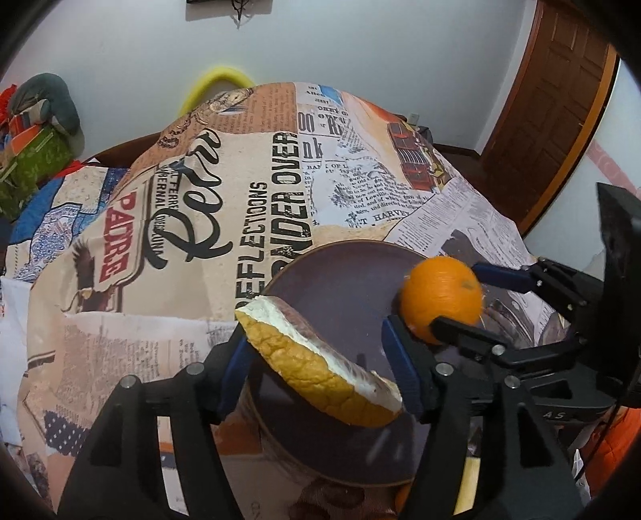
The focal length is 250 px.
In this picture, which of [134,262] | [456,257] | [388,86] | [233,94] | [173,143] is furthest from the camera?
[388,86]

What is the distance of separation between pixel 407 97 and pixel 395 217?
1.55 m

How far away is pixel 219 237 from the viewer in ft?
0.76

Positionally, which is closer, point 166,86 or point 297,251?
point 297,251

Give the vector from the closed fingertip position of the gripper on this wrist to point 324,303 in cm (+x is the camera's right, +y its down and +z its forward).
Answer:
(0.3, -0.1, 5.4)

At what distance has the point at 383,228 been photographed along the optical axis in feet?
0.85

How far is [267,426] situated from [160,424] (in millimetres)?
76

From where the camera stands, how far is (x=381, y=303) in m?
0.19

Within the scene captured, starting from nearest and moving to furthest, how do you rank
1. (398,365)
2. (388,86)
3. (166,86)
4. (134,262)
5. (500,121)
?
(398,365), (134,262), (166,86), (388,86), (500,121)

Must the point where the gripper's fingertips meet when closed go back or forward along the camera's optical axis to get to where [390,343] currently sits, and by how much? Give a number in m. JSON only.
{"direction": "back", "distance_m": 0.028}

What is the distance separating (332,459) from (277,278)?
13.3cm

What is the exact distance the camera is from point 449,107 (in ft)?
4.70

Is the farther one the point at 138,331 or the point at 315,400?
the point at 138,331

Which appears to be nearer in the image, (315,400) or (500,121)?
(315,400)

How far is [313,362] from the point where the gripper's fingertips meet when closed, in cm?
3.4

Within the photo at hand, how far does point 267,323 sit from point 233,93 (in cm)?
51.8

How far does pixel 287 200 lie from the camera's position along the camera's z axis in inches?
11.48

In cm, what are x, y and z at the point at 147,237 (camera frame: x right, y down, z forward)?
(-17.4, -2.1, 20.2)

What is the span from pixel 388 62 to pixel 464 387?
1.62m

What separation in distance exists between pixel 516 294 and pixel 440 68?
170.5cm

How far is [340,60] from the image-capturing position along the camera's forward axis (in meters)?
1.03

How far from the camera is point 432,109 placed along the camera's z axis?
1.44 meters

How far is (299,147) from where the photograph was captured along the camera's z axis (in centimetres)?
36.8

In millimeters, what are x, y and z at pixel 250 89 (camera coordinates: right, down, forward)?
(-149, -357, 415)

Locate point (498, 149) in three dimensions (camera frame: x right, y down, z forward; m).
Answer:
(1.544, -0.945, 1.574)

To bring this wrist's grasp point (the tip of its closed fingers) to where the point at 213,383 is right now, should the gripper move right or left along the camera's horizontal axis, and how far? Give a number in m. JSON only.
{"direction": "left", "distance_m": 0.036}

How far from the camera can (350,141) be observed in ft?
1.32
